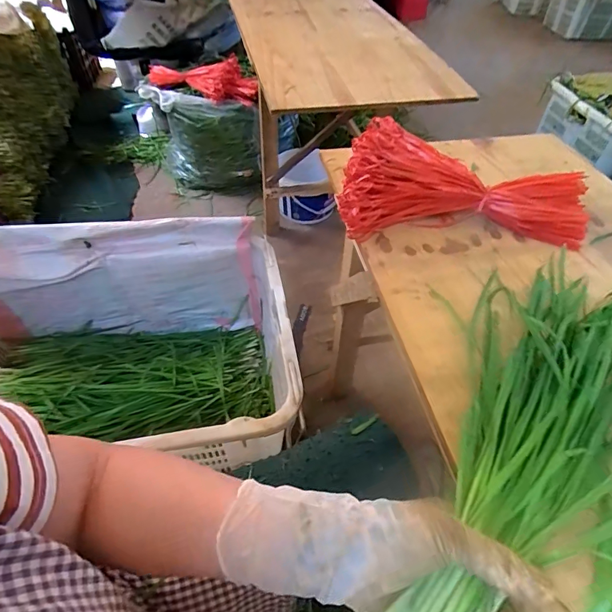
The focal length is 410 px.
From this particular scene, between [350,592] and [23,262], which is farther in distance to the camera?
[23,262]

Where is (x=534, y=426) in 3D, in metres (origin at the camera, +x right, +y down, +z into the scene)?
(0.178, 0.094, 0.320)

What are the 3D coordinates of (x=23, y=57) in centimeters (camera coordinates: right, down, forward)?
(-108.0, -94.9, 156.5)

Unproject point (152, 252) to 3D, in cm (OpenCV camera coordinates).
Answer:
(-33.2, -11.7, 88.4)

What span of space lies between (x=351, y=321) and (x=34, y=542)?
720mm

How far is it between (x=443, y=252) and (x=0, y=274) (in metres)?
0.842

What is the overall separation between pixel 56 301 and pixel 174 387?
1.140 feet

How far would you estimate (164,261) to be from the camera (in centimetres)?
89.6

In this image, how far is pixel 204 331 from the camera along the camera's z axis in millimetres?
1100

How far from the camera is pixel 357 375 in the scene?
1139mm

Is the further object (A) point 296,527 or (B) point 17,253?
(B) point 17,253

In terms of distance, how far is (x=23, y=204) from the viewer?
137.0 cm

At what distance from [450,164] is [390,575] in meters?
0.520

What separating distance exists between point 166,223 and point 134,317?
28.8cm

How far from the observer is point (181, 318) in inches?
41.14

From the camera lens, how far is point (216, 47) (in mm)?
1843

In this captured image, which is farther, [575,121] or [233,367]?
[575,121]

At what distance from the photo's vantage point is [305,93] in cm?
84.8

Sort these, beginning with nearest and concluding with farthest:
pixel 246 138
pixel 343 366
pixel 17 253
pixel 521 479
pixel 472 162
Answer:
pixel 521 479
pixel 472 162
pixel 17 253
pixel 343 366
pixel 246 138

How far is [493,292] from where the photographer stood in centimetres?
49.0

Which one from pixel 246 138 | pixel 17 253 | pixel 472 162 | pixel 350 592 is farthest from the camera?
pixel 246 138

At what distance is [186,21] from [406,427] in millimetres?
1721

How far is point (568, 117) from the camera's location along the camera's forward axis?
1.582 m
